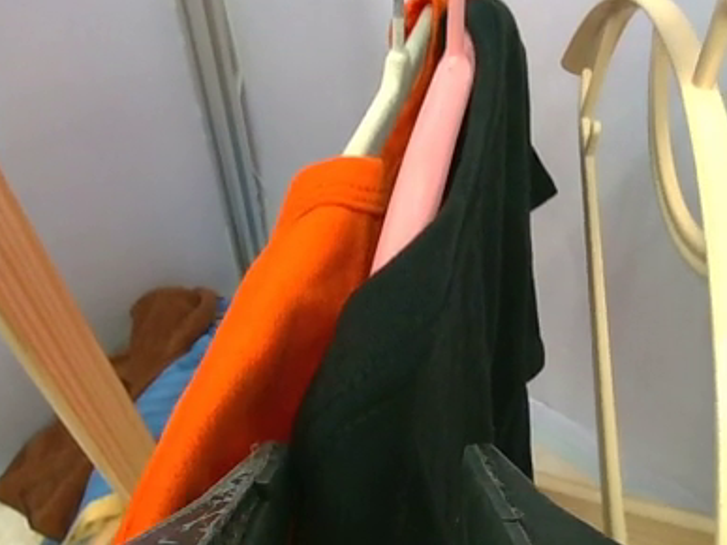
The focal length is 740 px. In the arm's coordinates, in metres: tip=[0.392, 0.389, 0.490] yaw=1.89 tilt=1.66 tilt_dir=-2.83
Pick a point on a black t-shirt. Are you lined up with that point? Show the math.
Black t-shirt: pixel (453, 324)
Spot straight below the gripper: (377, 448)
Gap right in the picture ≈ 0.016 m
Gap up in the picture ≈ 0.023 m
Picture right, in the arm's axes = (cos(yaw), sin(yaw)) = (cos(1.89), sin(1.89)) = (-0.314, 0.949)
Picture up, in the arm's axes = (-sin(yaw), cos(yaw)) = (-0.949, -0.314)
Move = gap right × picture right + gap up × picture up = 0.016 × (-0.314, 0.949) + 0.023 × (-0.949, -0.314) = (-0.027, 0.008) m
Target = tip + move = (0.392, 0.389) + (-0.027, 0.008) = (0.365, 0.397) m
Distance to move = √((-0.027)² + 0.008²) = 0.028 m
Lined up (within 0.02 m)? 0.028 ≥ 0.02, so no
